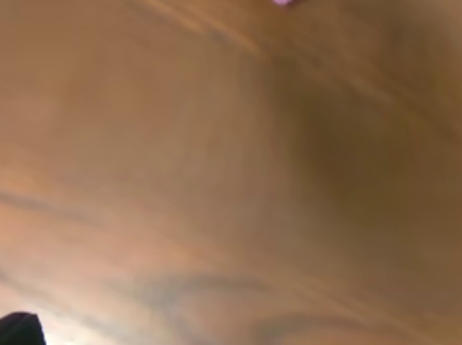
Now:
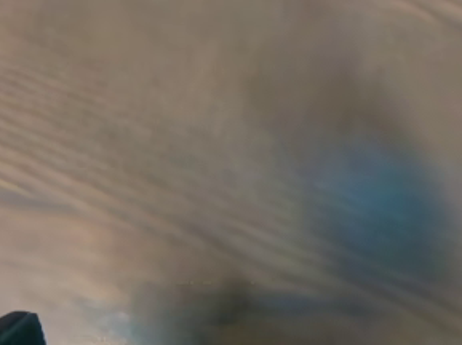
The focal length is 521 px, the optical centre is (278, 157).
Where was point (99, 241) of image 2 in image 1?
[115, 242]
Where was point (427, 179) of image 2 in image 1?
[317, 209]
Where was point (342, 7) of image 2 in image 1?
[280, 78]
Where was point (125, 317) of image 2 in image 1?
[129, 286]
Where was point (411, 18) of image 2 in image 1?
[328, 88]
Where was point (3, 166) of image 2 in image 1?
[57, 193]
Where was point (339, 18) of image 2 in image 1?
[277, 88]
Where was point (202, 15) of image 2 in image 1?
[182, 84]
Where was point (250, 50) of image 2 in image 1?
[212, 113]
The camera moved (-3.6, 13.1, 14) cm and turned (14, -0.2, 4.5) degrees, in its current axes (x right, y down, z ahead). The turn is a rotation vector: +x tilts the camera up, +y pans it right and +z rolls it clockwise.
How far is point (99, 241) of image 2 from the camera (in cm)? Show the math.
Same point in image 1: (115, 242)
Lens distortion: small
Without the rotation = (115, 242) rotated by (-14, 0.2, -4.5) degrees = (117, 395)
Parallax in y = 395 - 241 = 154 px
Pixels from centre = 395 - 157 = 238 px
Depth = (focal length × move down - pixels from centre × move ahead) / parallax = (521 × 13.1 - 238 × 14) / 154 = (6825.1 - 3332) / 154 = 3493.1 / 154 = 22.7 cm
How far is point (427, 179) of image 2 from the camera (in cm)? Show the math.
Same point in image 1: (317, 209)
Lens distortion: small
Without the rotation = (317, 209) rotated by (-14, 0.2, -4.5) degrees = (330, 340)
Parallax in y = 340 - 179 = 161 px
Pixels from centre = 340 - 157 = 183 px
Depth = (focal length × move down - pixels from centre × move ahead) / parallax = (521 × 13.1 - 183 × 14) / 161 = (6825.1 - 2562) / 161 = 4263.1 / 161 = 26.5 cm
